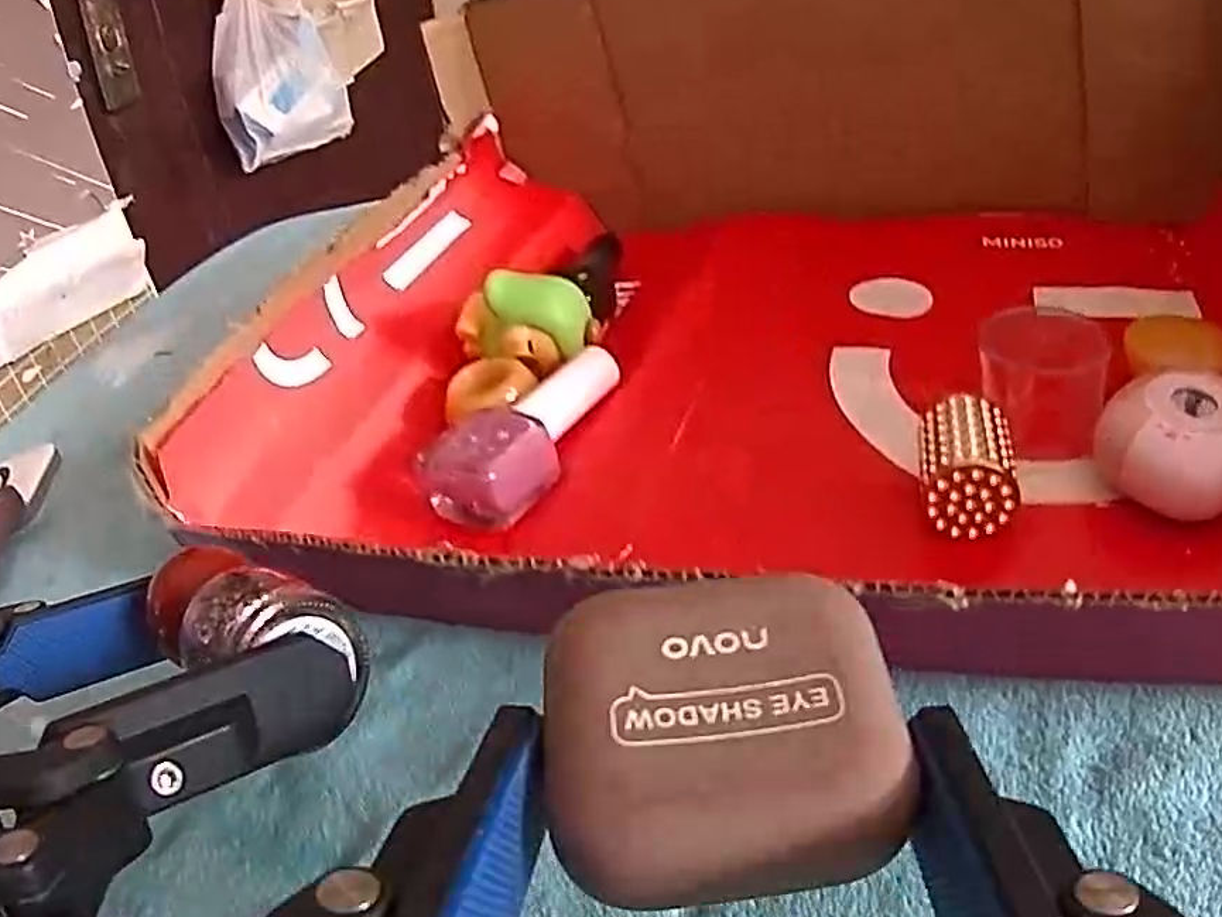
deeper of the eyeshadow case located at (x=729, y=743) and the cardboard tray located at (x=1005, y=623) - The cardboard tray
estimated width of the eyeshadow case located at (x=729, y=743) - 1.8 inches
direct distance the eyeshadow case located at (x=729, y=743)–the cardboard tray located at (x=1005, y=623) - 3.1 inches
